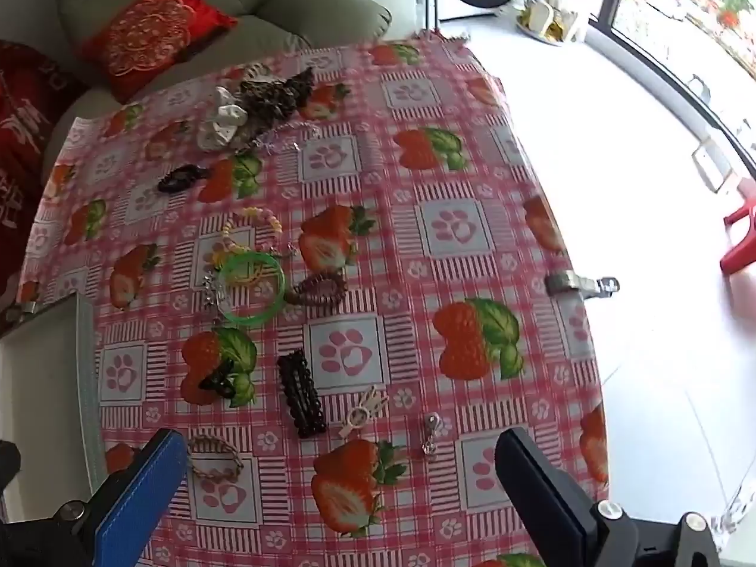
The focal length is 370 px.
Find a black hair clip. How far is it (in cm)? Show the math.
Location: (304, 401)
Endpoints: (289, 354), (313, 434)
Apparent size = √((313 − 289)² + (434 − 354)²) = 84 px
True size ≈ 7.9 cm
Depth = focal length × true size ÷ apparent size = 370 × 7.9 ÷ 84 = 34.8 cm
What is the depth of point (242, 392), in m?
0.341
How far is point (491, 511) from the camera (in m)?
0.278
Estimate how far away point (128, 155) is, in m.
0.493
